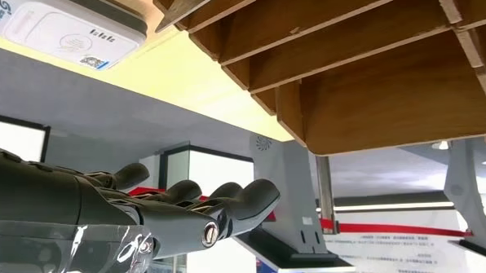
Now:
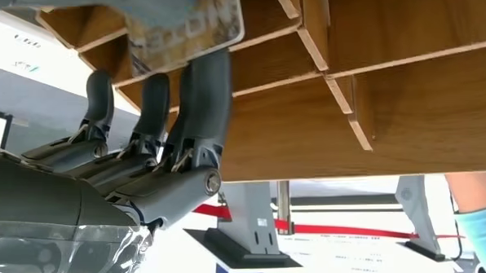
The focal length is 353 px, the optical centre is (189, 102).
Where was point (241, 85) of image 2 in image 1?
[357, 49]
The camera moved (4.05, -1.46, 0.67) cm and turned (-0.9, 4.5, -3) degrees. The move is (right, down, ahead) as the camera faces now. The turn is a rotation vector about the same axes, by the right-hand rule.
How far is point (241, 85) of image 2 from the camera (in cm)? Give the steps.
In image 1: (357, 49)
Lens distortion: small
Without the rotation = (357, 49) rotated by (0.9, -4.5, 3) degrees = (327, 53)
Parallax in x = 327 - 241 = 86 px
Pixels from centre = 327 - 189 = 138 px
Depth = (focal length * move right - pixels from centre * move ahead) / parallax = (353 * 4.05 - 138 * 0.67) / 86 = (1429.65 - 92.46) / 86 = 1337.19 / 86 = 15.5 cm
